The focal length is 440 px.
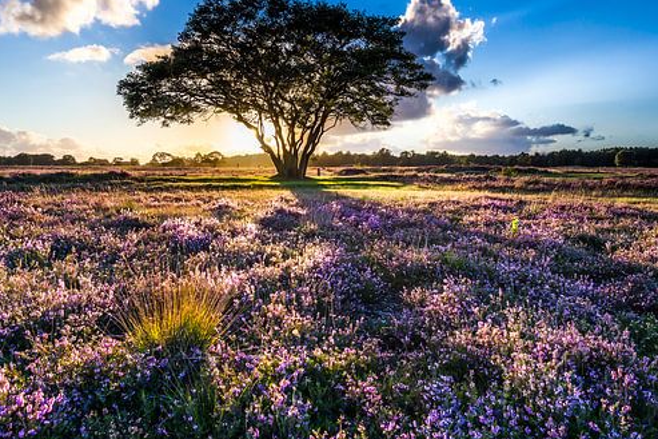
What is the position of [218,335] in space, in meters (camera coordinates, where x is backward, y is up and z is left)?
(-4.37, -1.12, 1.10)

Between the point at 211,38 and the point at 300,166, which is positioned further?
the point at 300,166

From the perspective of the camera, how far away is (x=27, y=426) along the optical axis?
9.90 ft

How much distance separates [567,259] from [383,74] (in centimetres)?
3337

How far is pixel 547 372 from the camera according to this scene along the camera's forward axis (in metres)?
3.72

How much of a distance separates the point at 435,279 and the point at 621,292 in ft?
8.17

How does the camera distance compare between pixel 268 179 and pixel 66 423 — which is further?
pixel 268 179

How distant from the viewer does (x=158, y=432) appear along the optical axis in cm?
315

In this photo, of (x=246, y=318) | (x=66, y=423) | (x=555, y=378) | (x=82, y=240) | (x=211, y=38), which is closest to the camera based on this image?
(x=66, y=423)

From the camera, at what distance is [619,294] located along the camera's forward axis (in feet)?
21.0

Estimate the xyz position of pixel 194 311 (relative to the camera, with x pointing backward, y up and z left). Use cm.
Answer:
(-456, -93, 141)

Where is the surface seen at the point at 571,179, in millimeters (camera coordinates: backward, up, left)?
(-35175, 3311, -18899)

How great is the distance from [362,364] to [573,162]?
287 ft

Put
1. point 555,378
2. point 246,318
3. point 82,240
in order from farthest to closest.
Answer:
point 82,240 > point 246,318 > point 555,378

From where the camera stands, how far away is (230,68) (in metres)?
37.9

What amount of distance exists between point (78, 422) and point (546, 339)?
4.06 metres

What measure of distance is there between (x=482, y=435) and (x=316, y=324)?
211 cm

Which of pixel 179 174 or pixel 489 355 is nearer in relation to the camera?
pixel 489 355

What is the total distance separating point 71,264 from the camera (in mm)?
6798

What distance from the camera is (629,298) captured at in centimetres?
634

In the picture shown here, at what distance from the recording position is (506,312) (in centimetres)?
510

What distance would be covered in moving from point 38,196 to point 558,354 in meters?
17.5

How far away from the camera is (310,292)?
225 inches
